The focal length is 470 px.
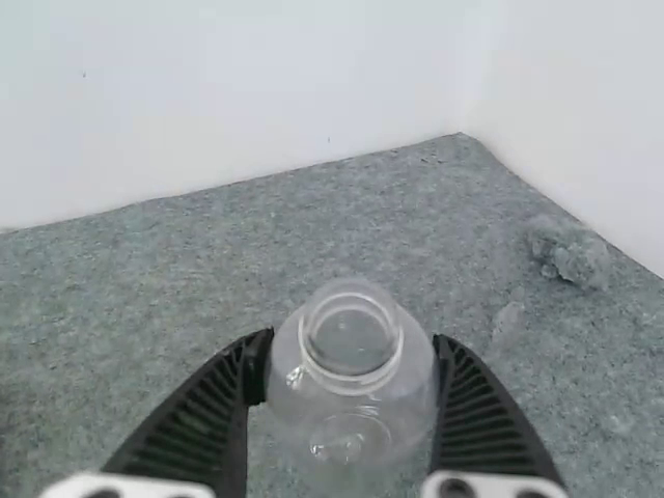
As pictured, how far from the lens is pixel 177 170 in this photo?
20.86 inches

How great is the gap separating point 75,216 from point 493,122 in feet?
1.787

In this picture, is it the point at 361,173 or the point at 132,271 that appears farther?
the point at 361,173

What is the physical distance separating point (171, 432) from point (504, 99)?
25.30 inches

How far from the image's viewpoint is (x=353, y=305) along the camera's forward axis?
0.384 ft

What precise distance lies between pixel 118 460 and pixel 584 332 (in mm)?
426

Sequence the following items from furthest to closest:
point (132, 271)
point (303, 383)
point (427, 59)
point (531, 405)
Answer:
point (427, 59) > point (132, 271) > point (531, 405) > point (303, 383)

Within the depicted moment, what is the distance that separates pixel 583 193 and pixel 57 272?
0.569 meters

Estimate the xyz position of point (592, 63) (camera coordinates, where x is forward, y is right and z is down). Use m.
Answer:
(0.499, 0.267, -0.199)

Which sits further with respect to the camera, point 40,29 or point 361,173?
point 361,173

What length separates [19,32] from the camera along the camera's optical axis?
384 mm

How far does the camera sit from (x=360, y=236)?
0.517 meters

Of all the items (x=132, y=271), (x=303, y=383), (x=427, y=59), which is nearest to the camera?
(x=303, y=383)

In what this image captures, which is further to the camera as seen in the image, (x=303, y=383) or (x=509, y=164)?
(x=509, y=164)

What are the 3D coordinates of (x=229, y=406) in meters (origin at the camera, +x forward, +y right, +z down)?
(0.100, -0.024, 0.033)

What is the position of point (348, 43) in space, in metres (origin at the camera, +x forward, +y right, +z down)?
(0.533, 0.007, -0.236)

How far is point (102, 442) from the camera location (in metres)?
0.320

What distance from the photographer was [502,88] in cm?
62.9

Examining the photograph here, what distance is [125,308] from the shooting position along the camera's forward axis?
0.408 m

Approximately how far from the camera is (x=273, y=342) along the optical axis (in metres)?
0.123

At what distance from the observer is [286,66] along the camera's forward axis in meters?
0.516

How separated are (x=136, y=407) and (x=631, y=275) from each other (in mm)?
476

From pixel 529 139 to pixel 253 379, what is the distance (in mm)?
588
